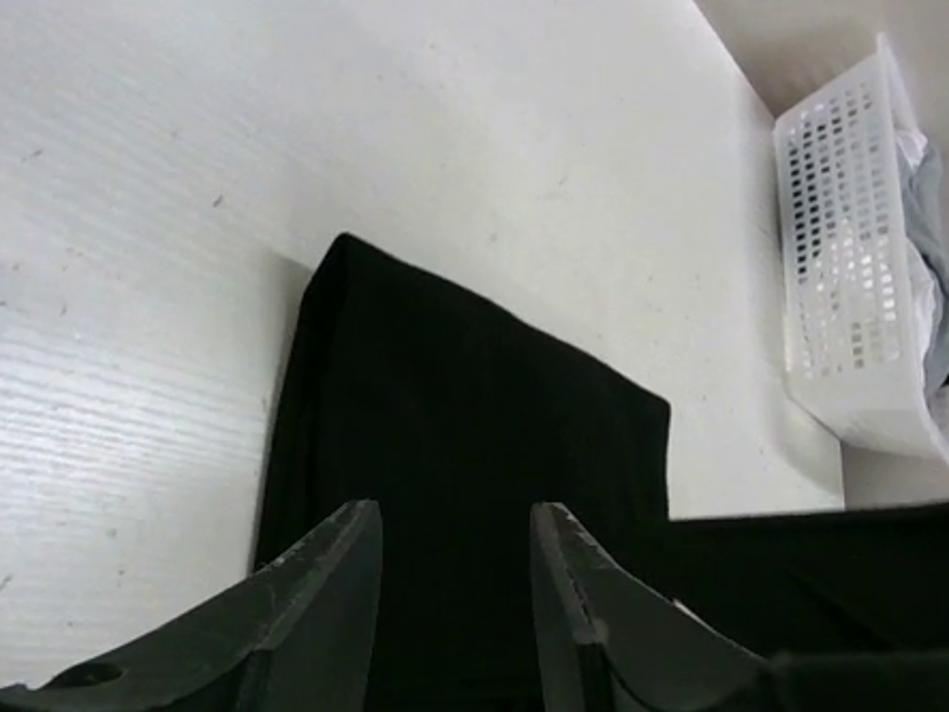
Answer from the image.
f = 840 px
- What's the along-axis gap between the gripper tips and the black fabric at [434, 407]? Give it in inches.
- 5.0 in
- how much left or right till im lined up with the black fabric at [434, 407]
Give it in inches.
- 0.5 in to the left
